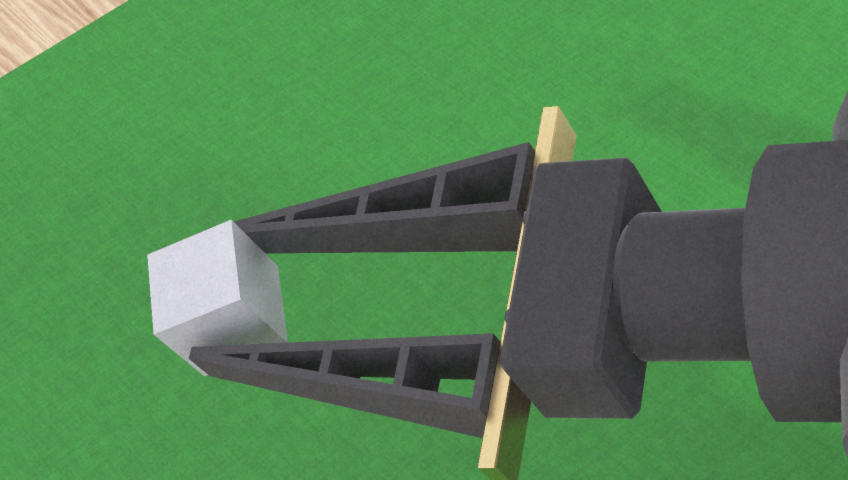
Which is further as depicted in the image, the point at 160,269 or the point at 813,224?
the point at 160,269

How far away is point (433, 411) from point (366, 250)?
7.8 centimetres

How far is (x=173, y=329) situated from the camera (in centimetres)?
54.2

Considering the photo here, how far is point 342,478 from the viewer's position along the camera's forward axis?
73.0 centimetres

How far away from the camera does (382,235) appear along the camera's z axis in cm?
54.2

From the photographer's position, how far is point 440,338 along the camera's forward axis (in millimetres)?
498

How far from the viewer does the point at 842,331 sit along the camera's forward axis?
42.9cm

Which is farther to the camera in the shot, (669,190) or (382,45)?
(382,45)

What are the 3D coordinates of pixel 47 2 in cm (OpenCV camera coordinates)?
(-55.4, -34.9, 241.4)

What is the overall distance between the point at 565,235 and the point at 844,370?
0.323ft

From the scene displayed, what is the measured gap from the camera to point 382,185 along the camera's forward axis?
0.541m

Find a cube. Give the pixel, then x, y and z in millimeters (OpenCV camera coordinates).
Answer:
(215, 292), at (-69, 17, 540)

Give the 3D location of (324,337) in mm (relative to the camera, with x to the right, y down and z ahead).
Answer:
(-48, 47, 784)

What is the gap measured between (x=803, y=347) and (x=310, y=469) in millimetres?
345

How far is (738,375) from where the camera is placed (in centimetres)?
73.8

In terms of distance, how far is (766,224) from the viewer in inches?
17.28

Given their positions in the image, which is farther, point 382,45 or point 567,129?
point 382,45

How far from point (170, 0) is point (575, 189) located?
529mm
